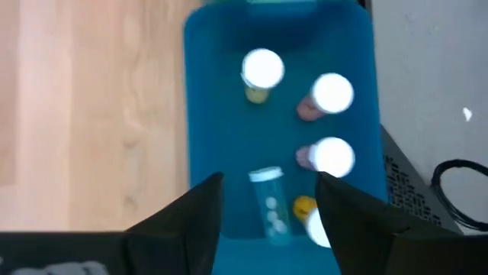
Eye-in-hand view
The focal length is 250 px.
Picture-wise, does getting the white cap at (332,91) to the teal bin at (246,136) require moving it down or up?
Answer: down
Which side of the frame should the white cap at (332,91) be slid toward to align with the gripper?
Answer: left
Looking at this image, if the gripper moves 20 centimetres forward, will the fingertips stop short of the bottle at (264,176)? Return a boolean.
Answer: false
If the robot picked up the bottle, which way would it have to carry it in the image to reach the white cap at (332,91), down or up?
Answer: up
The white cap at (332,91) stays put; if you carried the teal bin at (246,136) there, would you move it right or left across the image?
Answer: right
